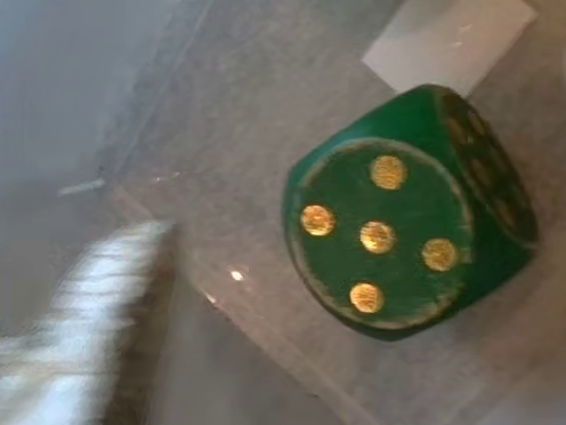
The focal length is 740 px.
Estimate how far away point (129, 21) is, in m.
0.262
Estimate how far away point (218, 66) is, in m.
0.252
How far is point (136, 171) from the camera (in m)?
0.277
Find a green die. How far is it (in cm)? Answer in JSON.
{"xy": [403, 224], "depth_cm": 17.9}
